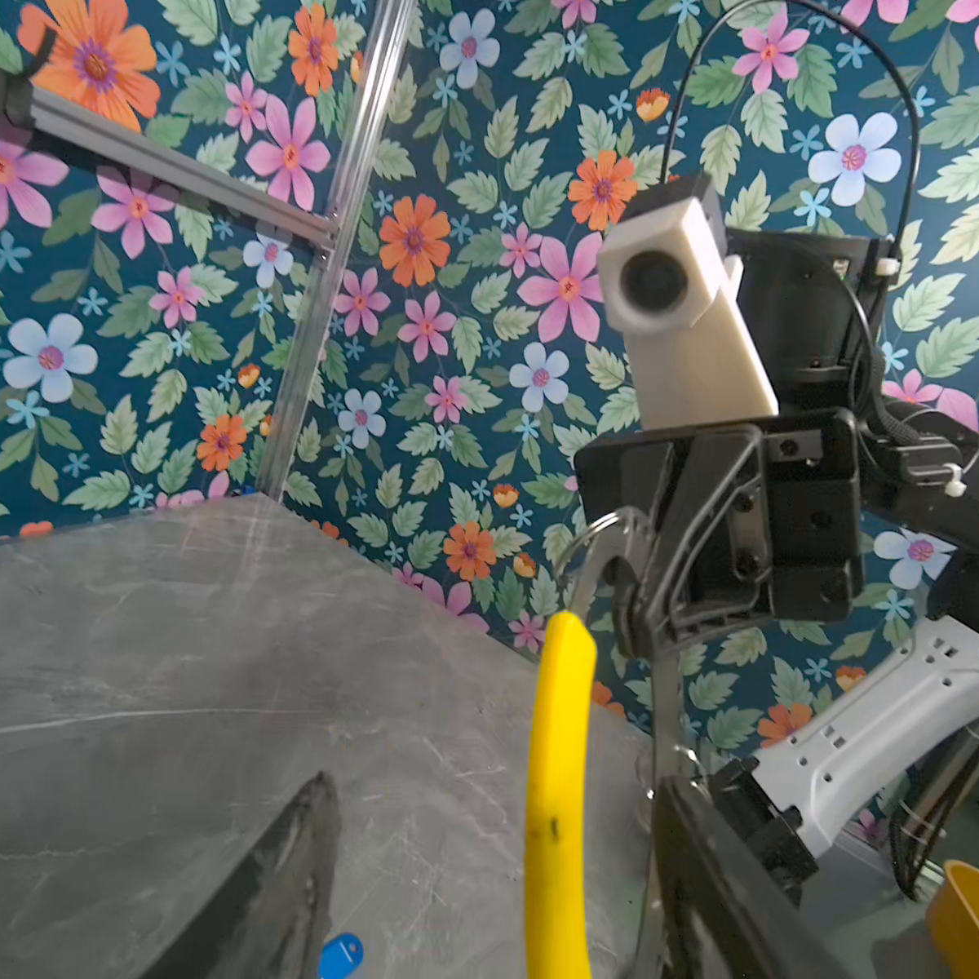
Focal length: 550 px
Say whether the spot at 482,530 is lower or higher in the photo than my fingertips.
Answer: Higher.
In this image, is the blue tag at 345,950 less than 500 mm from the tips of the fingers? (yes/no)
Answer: Yes.
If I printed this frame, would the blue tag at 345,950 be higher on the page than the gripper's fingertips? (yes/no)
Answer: No.
